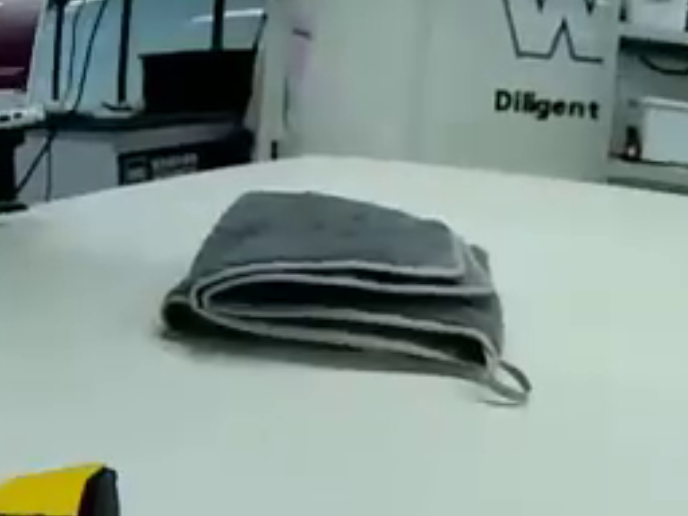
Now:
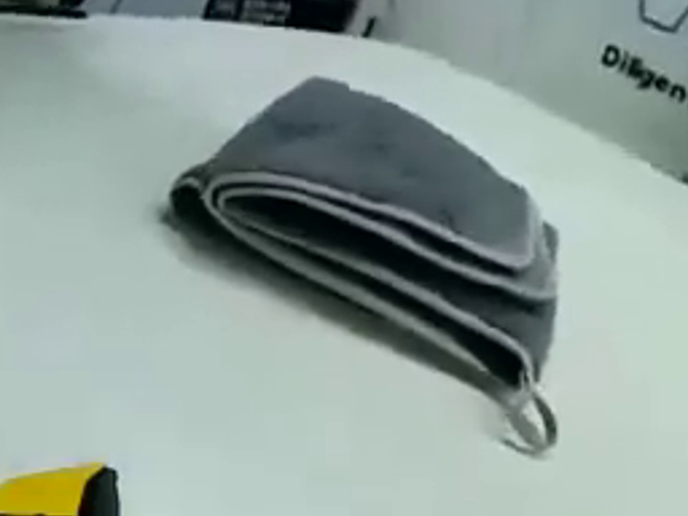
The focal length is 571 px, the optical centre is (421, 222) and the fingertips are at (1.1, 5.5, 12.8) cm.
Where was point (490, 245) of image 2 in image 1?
[427, 266]
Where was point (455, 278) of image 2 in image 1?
[407, 297]
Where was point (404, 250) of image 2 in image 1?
[360, 290]
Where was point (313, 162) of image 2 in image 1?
[267, 249]
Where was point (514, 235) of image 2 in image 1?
[445, 255]
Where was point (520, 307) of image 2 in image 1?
[467, 304]
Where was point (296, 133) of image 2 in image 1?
[247, 234]
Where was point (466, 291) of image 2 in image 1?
[419, 305]
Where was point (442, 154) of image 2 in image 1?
[368, 217]
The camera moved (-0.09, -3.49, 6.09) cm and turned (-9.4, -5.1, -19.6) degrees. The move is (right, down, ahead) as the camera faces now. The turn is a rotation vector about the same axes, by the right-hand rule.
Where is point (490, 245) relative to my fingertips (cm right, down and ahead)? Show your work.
In image 1: (427, 266)
Lens distortion: small
With the camera's turn undone = (427, 266) rotated by (9.4, 5.1, 19.6) degrees = (478, 182)
Disparity in y = 182 - 245 = -63 px
Pixels from centre = 182 - 222 = -40 px
Depth = (focal length · move down - pixels from centre · move ahead) / disparity = (571 · (-3.49) - (-40) · 6.09) / (-63) = (-1992.79 - (-243.6)) / (-63) = -1749.19 / (-63) = 27.8 cm
Right of the camera = (x - centre x) · depth / focal length = (490 - 421) · 27.8 / 571 = 3.4 cm
Down from the camera = (y - centre y) · depth / focal length = (245 - 222) · 27.8 / 571 = 1.1 cm
From the fingertips = (right, down, depth) - fingertips = (3.4, 1.1, 27.8) - (1.1, 5.5, 12.8) = (2.3, -4.4, 15.0) cm
Would closing now pinch that exact spot? no
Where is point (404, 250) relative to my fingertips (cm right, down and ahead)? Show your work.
In image 1: (360, 290)
Lens distortion: small
With the camera's turn undone = (360, 290) rotated by (9.4, 5.1, 19.6) degrees = (407, 182)
Disparity in y = 182 - 250 = -68 px
Pixels from centre = 182 - 222 = -40 px
Depth = (focal length · move down - pixels from centre · move ahead) / disparity = (571 · (-3.49) - (-40) · 6.09) / (-68) = (-1992.79 - (-243.6)) / (-68) = -1749.19 / (-68) = 25.7 cm
Right of the camera = (x - centre x) · depth / focal length = (404 - 421) · 25.7 / 571 = -0.8 cm
Down from the camera = (y - centre y) · depth / focal length = (250 - 222) · 25.7 / 571 = 1.3 cm
From the fingertips = (right, down, depth) - fingertips = (-0.8, 1.3, 25.7) - (1.1, 5.5, 12.8) = (-1.9, -4.2, 12.9) cm
Would closing now pinch that exact spot? no
